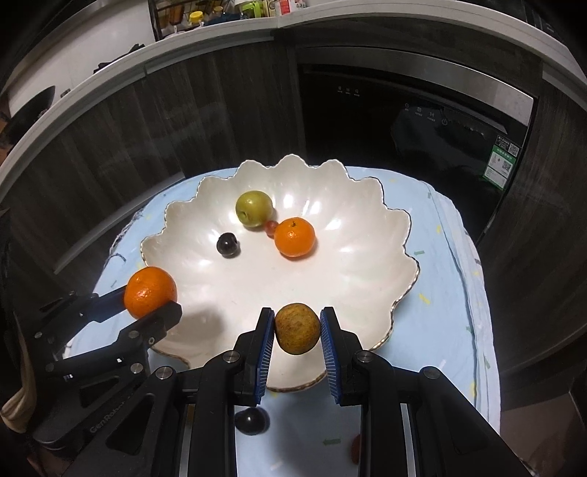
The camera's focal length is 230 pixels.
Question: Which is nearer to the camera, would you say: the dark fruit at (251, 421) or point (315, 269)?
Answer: the dark fruit at (251, 421)

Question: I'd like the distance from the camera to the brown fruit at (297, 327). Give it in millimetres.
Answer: 108 millimetres

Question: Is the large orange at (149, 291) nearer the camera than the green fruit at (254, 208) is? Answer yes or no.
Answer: yes

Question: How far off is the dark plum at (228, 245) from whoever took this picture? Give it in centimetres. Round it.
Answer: 26 centimetres

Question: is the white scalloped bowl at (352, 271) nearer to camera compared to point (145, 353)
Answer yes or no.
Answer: no

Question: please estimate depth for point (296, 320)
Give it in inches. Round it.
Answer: 4 inches

